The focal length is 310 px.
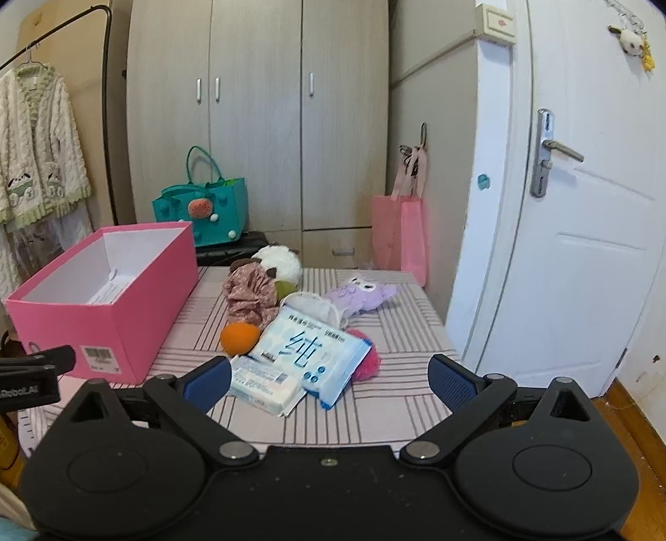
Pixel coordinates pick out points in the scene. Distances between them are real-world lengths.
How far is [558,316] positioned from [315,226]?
3.228 feet

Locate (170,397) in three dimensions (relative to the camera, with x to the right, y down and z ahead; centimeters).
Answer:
(-4.3, 3.3, 7.1)

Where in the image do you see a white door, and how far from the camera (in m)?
(586,249), 0.707 m

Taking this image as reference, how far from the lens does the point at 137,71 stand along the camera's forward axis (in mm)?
884

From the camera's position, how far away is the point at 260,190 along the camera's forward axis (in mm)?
1202

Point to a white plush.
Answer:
[278,262]

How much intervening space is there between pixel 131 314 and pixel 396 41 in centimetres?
136.2

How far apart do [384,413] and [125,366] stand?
28.6cm

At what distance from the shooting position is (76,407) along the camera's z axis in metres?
0.058

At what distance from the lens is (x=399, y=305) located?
0.502m

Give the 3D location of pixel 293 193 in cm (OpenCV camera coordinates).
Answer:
(-15.6, -30.7, 123.5)

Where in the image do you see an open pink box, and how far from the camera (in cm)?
(120, 316), 27.0 cm

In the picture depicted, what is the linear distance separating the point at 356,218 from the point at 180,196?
71.8cm

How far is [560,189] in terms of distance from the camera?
2.106 feet

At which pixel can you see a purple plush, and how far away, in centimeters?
(363,291), 46.5 centimeters

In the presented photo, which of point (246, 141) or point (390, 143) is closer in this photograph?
point (246, 141)

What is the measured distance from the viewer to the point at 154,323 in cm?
35.3

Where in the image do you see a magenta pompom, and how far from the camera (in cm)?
(368,363), 33.1 cm

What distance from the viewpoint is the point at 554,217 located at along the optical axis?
2.210ft

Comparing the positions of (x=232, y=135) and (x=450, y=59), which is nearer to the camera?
(x=450, y=59)

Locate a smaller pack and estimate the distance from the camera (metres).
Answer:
(263, 382), 0.302 metres

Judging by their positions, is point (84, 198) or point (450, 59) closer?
point (450, 59)

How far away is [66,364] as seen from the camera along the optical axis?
150mm
